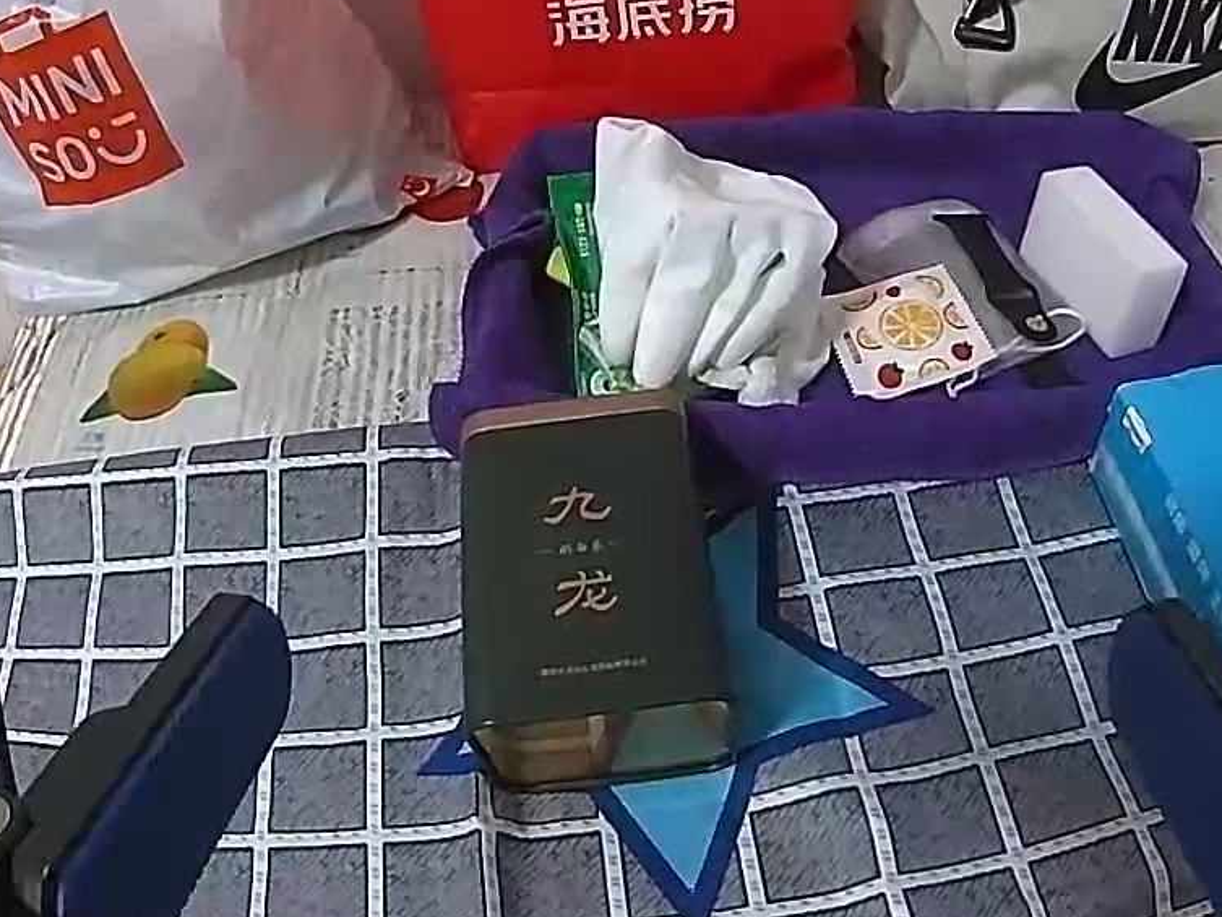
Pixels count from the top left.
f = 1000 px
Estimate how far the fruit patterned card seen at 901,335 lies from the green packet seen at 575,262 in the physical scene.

14.7 cm

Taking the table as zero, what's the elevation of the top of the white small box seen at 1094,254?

5.7 cm

